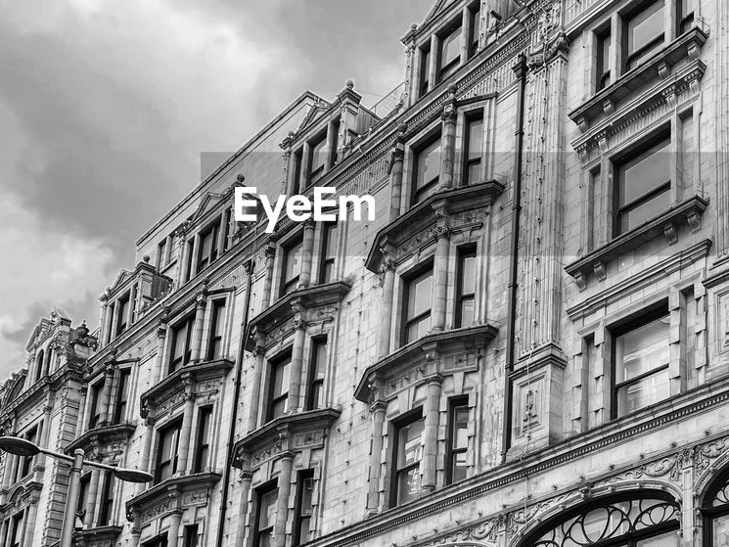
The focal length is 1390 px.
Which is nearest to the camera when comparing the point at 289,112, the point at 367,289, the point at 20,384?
the point at 367,289

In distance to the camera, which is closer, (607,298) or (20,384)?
(607,298)

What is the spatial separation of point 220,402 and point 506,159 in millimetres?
14769

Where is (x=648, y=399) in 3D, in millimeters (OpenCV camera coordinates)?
(5755, 2556, 28163)

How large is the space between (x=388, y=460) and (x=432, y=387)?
2.46 m

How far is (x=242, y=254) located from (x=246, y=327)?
3.78 metres

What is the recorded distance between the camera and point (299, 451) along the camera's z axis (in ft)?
129

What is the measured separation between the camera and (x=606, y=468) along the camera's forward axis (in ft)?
89.3

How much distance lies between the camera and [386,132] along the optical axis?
42.0 metres

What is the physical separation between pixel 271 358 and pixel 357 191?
582 cm

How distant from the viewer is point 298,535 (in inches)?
1512

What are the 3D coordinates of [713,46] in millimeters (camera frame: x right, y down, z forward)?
(7590, -4927, 29772)

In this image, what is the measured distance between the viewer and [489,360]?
109ft

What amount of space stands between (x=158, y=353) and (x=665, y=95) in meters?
27.4

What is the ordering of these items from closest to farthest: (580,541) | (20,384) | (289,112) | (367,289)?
(580,541)
(367,289)
(289,112)
(20,384)

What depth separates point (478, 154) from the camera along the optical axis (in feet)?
123

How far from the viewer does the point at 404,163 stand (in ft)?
130

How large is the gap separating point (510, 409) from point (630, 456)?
517 cm

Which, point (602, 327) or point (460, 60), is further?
point (460, 60)

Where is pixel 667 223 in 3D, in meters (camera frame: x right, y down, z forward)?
(6.26, -1.03, 28.49)

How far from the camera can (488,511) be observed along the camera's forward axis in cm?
2999

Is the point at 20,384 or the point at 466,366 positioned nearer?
the point at 466,366

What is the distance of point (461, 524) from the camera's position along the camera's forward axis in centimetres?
3058
